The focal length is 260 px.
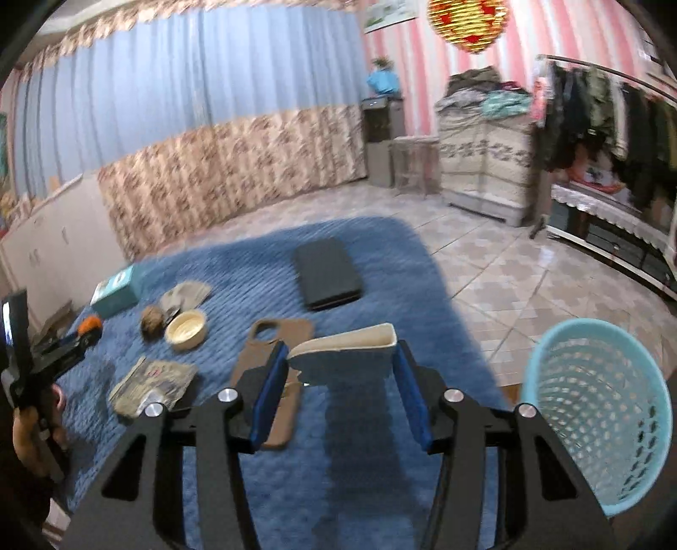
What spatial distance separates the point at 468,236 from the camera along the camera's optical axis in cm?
155.1

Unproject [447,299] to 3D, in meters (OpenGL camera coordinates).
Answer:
(0.134, -0.028, -0.306)

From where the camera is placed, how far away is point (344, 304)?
31.5 centimetres

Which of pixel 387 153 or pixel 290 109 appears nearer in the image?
pixel 290 109

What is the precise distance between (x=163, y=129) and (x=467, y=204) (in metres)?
2.669

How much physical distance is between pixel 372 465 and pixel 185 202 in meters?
2.501

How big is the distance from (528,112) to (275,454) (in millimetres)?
2014

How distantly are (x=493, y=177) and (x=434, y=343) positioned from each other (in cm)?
185.4

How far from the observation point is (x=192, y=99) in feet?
5.352

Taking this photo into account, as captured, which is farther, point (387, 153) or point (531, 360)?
point (387, 153)

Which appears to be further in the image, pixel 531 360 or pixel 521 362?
pixel 521 362

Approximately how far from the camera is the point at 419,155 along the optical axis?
2363 millimetres

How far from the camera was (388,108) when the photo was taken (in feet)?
7.414

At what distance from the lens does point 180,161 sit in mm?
1839

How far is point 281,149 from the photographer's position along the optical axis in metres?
2.392

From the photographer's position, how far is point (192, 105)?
166.2 centimetres

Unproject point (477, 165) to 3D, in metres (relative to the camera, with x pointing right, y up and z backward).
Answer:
(1.025, 0.839, -1.625)

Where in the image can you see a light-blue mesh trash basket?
(600,423)
